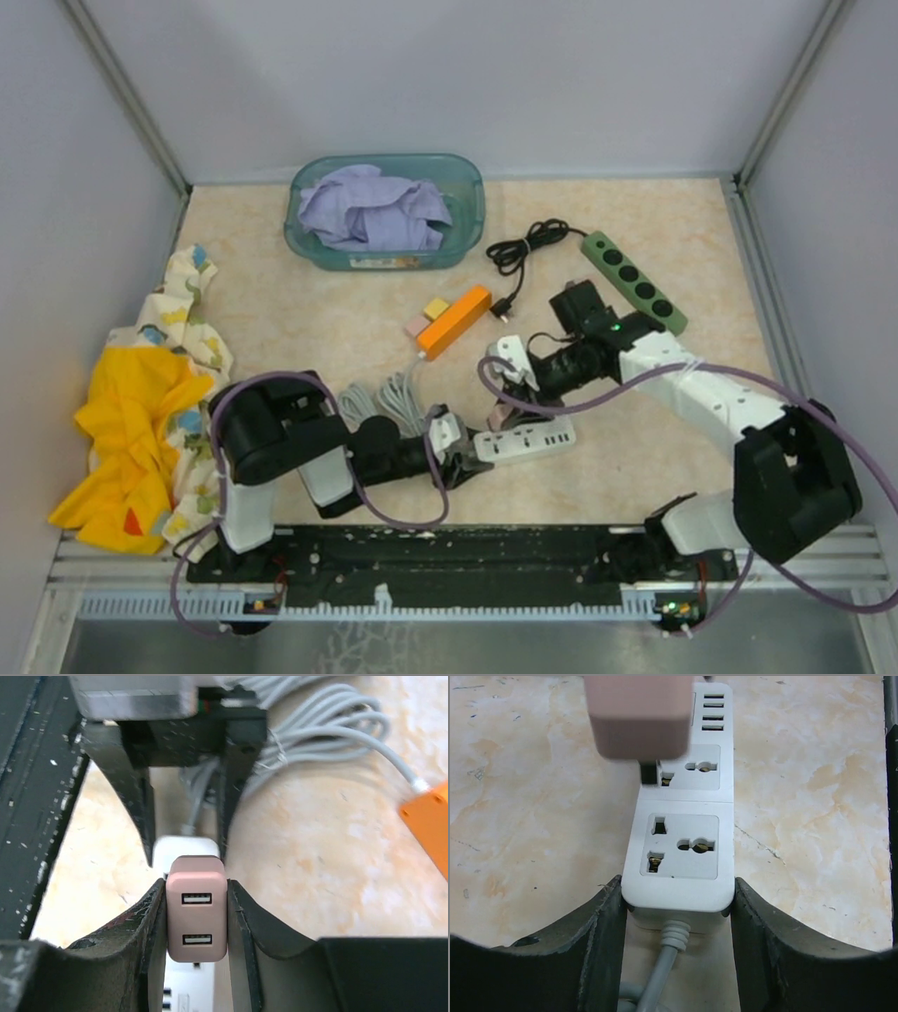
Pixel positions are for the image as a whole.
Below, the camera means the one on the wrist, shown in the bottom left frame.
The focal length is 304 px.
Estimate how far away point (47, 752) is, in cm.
27.3
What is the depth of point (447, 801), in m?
0.217
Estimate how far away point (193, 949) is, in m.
0.125
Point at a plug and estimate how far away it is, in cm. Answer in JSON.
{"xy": [195, 918], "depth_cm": 12.5}
